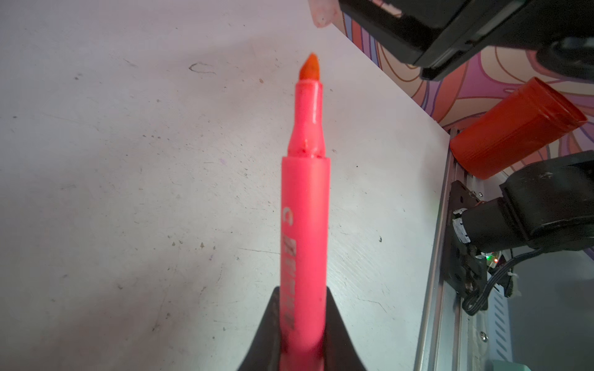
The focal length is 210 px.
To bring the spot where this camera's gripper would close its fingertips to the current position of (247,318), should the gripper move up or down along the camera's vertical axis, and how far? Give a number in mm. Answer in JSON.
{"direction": "down", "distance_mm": 47}

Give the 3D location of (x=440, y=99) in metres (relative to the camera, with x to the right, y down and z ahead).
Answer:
(0.342, -0.189, 0.504)

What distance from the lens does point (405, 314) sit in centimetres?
22.1

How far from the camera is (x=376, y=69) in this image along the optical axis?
1.546 ft

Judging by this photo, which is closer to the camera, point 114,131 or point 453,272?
point 114,131

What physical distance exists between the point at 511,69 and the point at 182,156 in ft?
1.999

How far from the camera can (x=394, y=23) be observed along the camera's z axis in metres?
0.119

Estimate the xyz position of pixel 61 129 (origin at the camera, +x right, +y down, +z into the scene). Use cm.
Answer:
(-18.7, -3.9, 16.4)

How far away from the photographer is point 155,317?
5.43 inches

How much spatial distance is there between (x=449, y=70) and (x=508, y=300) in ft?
1.137

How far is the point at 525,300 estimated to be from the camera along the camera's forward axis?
0.315m

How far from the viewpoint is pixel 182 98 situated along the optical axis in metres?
0.223

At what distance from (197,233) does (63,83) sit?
6.68 inches

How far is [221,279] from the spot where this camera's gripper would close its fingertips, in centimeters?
9.5

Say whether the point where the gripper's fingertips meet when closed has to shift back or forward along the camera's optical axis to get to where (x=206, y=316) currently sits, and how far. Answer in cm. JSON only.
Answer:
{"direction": "forward", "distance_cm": 5.6}

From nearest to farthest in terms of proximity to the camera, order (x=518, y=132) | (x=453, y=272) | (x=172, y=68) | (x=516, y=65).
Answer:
(x=172, y=68) → (x=453, y=272) → (x=518, y=132) → (x=516, y=65)

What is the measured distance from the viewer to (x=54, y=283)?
0.126 metres

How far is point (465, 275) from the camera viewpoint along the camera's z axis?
0.273m

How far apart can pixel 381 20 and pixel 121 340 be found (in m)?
0.237

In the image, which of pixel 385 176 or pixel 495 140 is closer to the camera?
pixel 385 176

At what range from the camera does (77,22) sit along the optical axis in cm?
21.1

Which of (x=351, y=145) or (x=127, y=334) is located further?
(x=351, y=145)

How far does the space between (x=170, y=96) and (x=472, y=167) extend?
0.528m

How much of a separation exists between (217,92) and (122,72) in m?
0.088

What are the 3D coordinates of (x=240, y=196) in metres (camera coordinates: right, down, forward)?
(-0.057, 0.013, 0.201)

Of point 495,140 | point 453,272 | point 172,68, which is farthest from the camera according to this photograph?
point 495,140

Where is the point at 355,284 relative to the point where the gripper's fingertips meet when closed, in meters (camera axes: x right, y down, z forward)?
(0.058, 0.046, 0.118)
